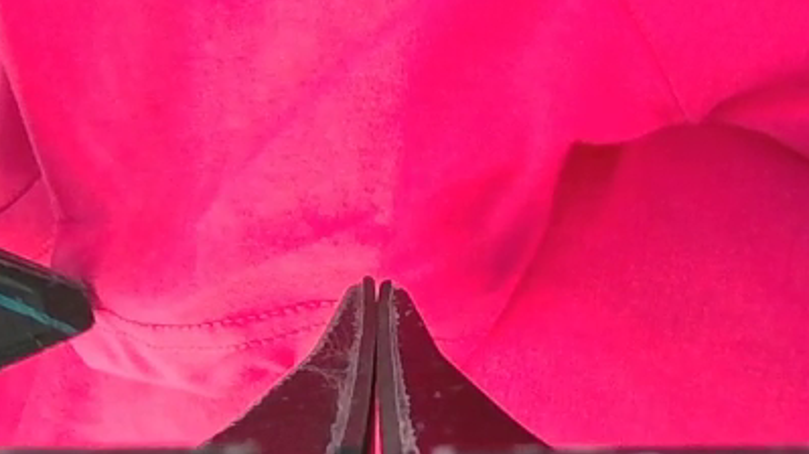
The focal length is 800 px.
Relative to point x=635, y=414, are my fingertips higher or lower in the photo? higher
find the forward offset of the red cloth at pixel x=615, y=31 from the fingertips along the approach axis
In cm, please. 3
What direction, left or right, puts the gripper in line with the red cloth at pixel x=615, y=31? right
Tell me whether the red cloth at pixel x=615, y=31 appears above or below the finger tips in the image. above
